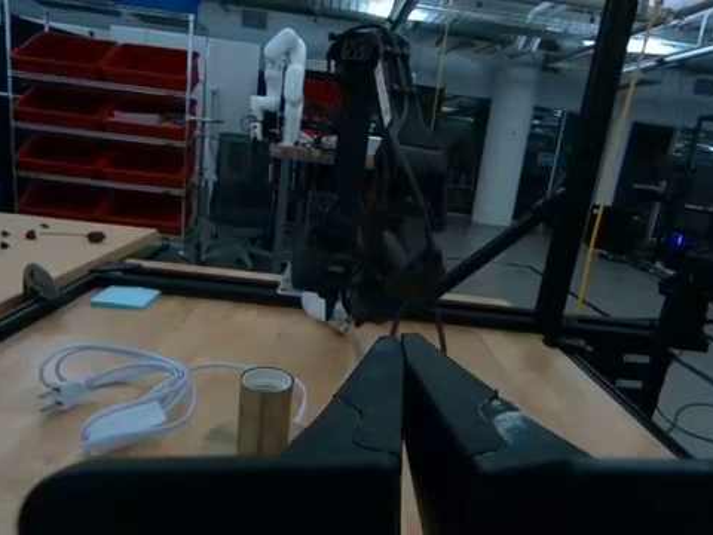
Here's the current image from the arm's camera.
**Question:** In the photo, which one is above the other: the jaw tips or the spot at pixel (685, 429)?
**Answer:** the jaw tips

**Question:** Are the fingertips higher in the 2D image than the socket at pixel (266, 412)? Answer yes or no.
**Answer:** yes

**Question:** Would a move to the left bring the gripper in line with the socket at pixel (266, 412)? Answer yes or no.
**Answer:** yes

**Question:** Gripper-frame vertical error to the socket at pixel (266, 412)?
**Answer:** down 17.5 centimeters

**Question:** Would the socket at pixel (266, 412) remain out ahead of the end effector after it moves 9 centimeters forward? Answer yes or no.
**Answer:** yes

